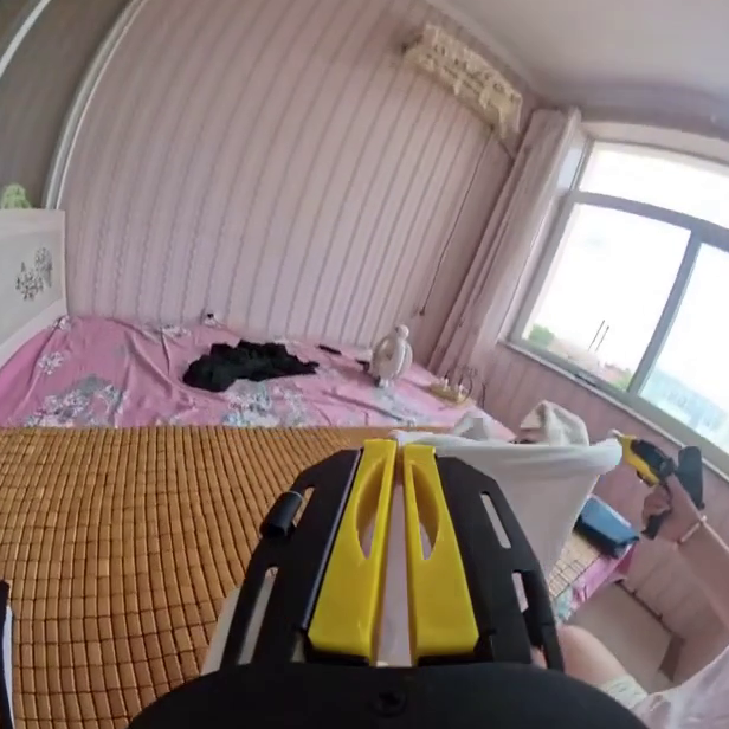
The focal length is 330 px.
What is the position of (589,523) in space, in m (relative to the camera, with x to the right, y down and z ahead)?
(0.879, 0.583, 1.004)

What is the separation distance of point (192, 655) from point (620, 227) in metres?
3.264

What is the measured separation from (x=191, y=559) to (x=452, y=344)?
2.581 m

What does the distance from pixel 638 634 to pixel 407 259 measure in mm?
3151

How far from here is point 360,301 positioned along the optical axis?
2534mm

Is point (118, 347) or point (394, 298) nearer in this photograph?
point (118, 347)

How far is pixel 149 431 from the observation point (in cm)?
90.4

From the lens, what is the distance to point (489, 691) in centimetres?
3.4

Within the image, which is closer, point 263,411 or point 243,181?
point 263,411

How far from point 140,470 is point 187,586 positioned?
37.9 cm

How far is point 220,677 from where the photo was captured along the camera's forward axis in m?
0.039

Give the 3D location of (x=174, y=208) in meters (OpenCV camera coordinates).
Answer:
(-1.121, -0.964, 1.755)

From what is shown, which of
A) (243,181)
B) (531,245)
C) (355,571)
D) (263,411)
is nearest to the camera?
(355,571)

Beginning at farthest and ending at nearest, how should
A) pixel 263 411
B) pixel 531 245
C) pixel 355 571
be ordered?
pixel 531 245, pixel 263 411, pixel 355 571

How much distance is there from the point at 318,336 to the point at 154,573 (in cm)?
207.3

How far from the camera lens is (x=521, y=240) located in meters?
2.388

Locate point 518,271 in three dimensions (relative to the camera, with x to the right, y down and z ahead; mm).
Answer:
(1195, -783, 2477)

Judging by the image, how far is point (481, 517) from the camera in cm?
7.8

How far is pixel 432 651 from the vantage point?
0.048 meters

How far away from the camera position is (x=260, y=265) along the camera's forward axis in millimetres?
2128

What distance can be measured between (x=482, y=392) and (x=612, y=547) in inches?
70.25

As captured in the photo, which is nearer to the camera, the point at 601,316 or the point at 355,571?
the point at 355,571

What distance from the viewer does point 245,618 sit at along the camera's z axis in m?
0.056
